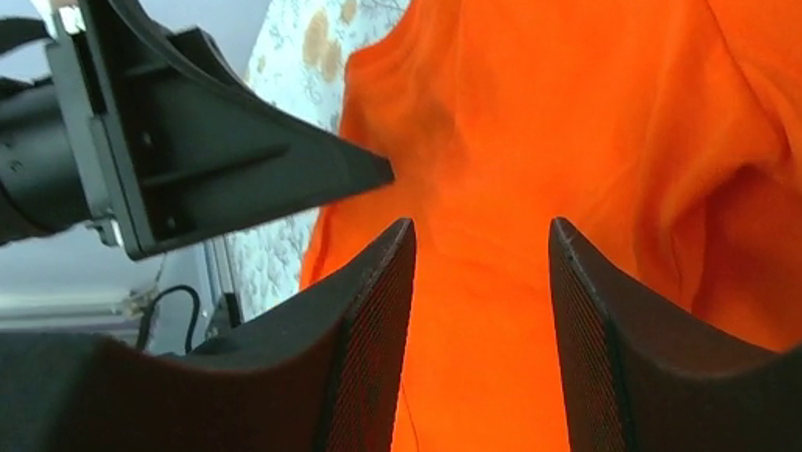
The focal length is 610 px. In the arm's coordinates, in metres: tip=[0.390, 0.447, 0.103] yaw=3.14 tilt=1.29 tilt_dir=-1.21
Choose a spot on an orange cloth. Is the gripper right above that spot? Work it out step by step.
Orange cloth: at (692, 31)
Where the gripper would land: (640, 246)
Gap right in the image: about 0.022 m
Gap up in the image: about 0.063 m
Image right, in the arm's axes = (cos(yaw), sin(yaw)) = (cos(3.14), sin(3.14)) = (-1.000, 0.002)
Image up, in the arm's axes = (-sin(yaw), cos(yaw)) = (-0.002, -1.000)
Move = gap right * image right + gap up * image up = 0.022 * (-1.000, 0.002) + 0.063 * (-0.002, -1.000) = (-0.022, -0.063) m
Target = tip + move = (0.390, 0.447) + (-0.022, -0.063) = (0.368, 0.384) m
Distance to move = sqrt((-0.022)^2 + (-0.063)^2) = 0.067 m
Lined up (within 0.02 m)? 0.067 >= 0.02, so no
